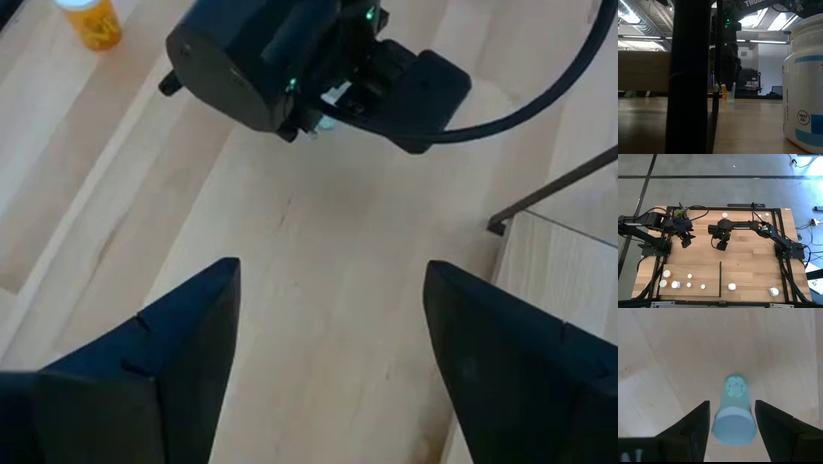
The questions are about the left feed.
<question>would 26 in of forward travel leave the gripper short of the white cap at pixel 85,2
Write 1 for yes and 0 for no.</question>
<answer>0</answer>
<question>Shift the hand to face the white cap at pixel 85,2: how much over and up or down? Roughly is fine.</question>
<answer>Left by 7 in, up by 3 in</answer>
